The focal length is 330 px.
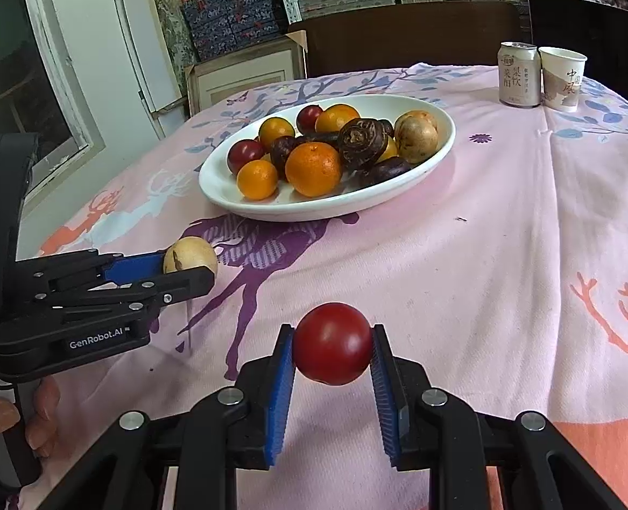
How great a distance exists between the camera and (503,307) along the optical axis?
161 millimetres

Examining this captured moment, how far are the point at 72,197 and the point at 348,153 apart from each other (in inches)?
51.37

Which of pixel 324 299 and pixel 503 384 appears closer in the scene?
pixel 503 384

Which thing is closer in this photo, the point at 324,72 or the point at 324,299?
the point at 324,299

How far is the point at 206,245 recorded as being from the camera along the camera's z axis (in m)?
0.211

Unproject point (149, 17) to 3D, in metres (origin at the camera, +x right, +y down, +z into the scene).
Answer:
(-0.801, -1.115, 1.128)

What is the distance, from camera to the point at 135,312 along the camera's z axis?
0.130m

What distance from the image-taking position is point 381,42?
1027 mm

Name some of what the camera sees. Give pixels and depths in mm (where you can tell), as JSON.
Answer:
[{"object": "round red fruit", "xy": [333, 350], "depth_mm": 105}, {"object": "plate", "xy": [224, 194]}, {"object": "paper cup", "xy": [563, 78], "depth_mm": 296}, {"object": "drink can", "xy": [519, 74], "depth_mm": 332}]

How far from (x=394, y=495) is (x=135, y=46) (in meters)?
1.702

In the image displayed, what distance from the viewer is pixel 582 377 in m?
0.114

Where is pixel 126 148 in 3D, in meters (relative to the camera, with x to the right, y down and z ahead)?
(-0.847, -0.472, 1.264)

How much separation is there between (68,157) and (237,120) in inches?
42.24

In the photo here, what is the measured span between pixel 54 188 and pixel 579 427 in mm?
1486

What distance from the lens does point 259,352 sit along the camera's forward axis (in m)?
0.184

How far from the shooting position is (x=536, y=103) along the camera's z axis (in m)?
0.350

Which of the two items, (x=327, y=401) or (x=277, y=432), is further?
(x=327, y=401)

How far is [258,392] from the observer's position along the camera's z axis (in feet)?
0.279
